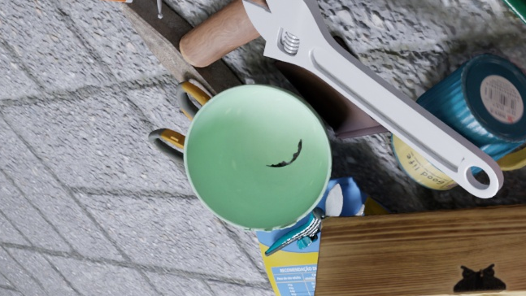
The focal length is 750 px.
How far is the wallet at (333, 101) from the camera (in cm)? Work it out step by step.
Edges: (275, 62), (370, 135)
Real size ≈ 11.9 cm
Apparent size = √((370 − 275)² + (135 − 62)²) = 120 px
Depth = focal length × real size / apparent size = 750 × 11.9 / 120 = 74.4 cm
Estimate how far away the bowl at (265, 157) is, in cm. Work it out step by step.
Edges: (182, 157), (332, 157)
Real size ≈ 15.4 cm
Apparent size = 332 − 182 = 150 px
Depth = focal length × real size / apparent size = 750 × 15.4 / 150 = 77.0 cm
